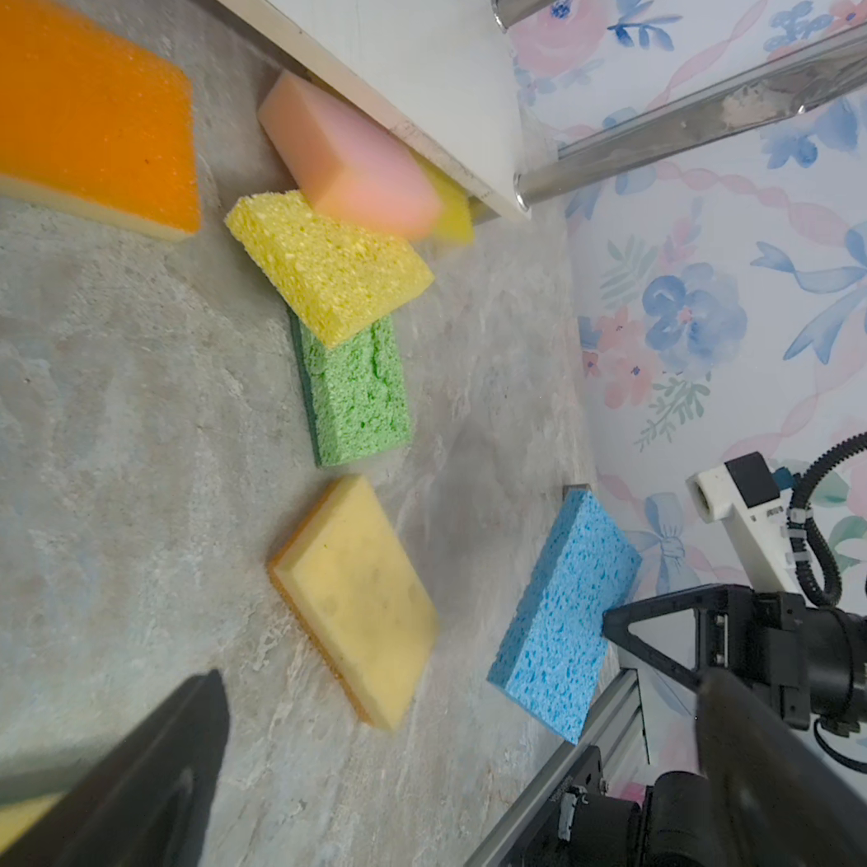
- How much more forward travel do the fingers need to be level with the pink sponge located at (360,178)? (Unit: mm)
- around 255 mm
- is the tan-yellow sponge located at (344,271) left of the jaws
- yes
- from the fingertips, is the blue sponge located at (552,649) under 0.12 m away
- no
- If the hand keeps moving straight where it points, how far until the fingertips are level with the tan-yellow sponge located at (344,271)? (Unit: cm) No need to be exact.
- around 22 cm
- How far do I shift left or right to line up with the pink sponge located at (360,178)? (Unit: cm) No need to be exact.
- 5 cm left
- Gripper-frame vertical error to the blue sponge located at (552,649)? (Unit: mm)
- 188 mm down
